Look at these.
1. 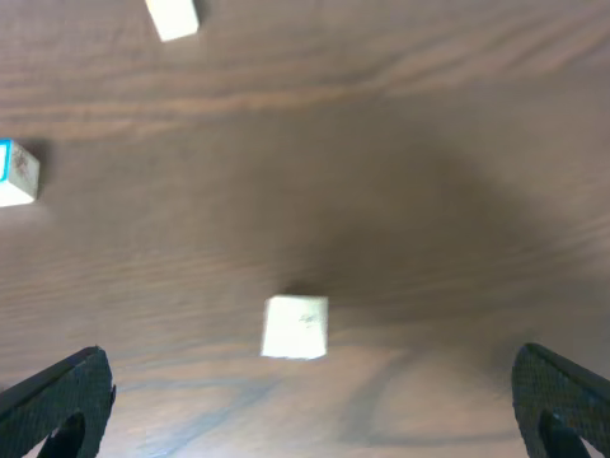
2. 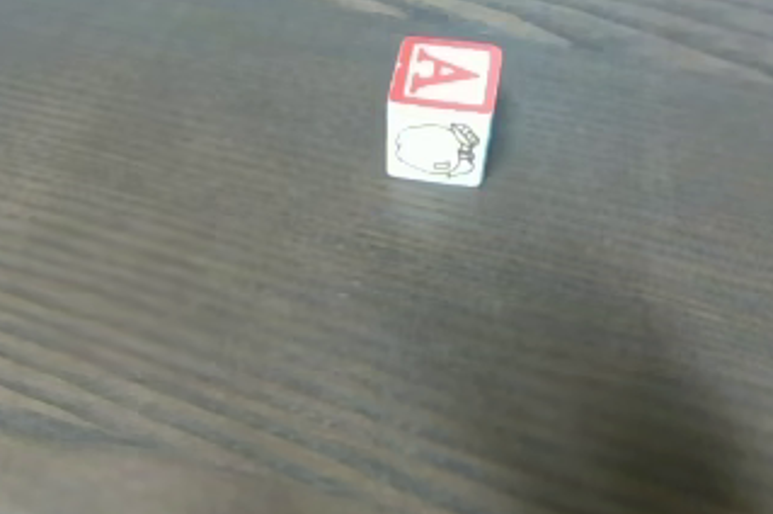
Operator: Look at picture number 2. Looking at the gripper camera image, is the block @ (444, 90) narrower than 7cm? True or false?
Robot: true
